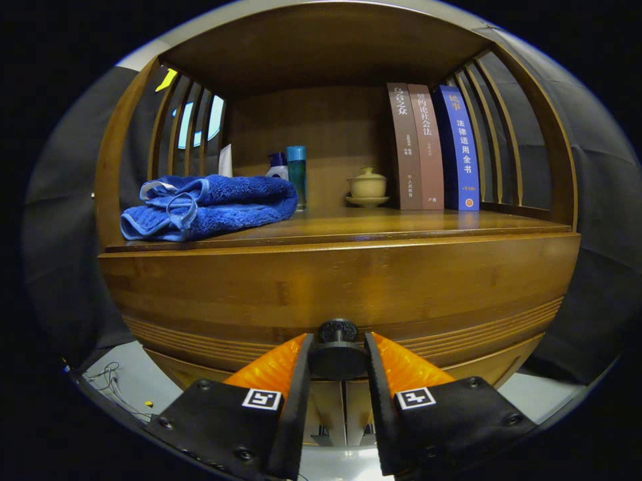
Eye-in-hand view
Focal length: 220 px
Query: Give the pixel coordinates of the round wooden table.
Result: The camera can't see the round wooden table from here.
Query: Compute the depth of pixel (269, 273) in camera coordinates. (in cm) Answer in a sentence.
Result: Pixel (269, 273) sits about 14.2 centimetres away.
Query: Is a saucer visible? Reply YES or NO.
Result: YES.
Query: Depth of pixel (285, 349) from the viewer? (in cm) Tell me briefly.
Result: Around 11.3 centimetres.
Query: How much distance lies between the dark round knob at (337, 348) and pixel (404, 211), point to point? (in cm) Tell me briefly.
Result: ~25.2 centimetres
